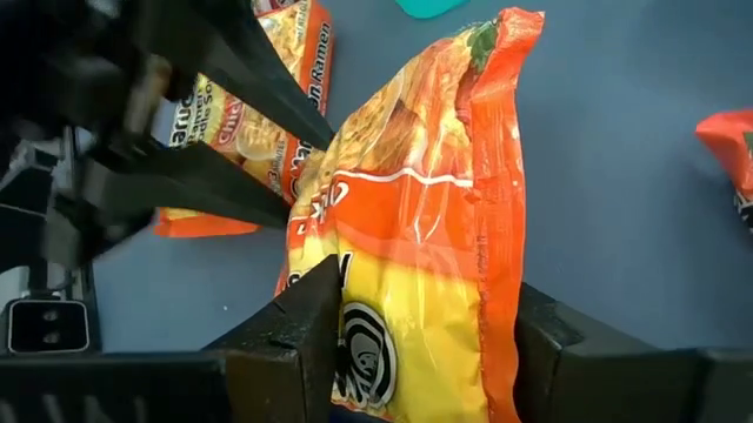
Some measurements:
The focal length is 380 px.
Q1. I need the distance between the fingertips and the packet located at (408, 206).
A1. 2.9 cm

